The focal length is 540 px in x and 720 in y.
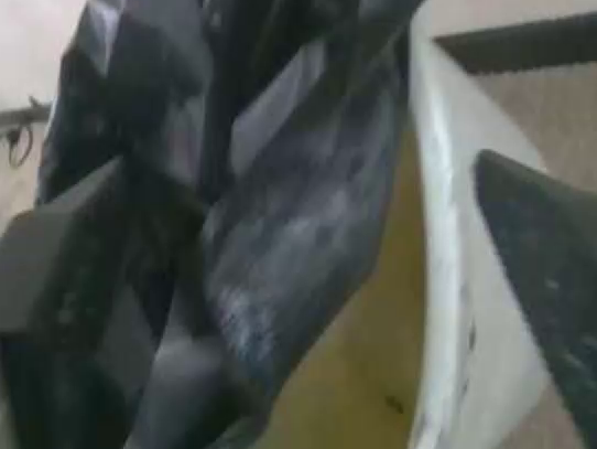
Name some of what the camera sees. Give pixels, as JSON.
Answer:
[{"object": "bin wall", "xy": [460, 329]}]

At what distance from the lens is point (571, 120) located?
2.034 feet

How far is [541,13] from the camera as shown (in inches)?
23.66

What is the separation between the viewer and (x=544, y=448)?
52.4 cm

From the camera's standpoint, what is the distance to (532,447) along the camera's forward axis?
529mm

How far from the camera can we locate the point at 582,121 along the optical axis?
61.3 cm
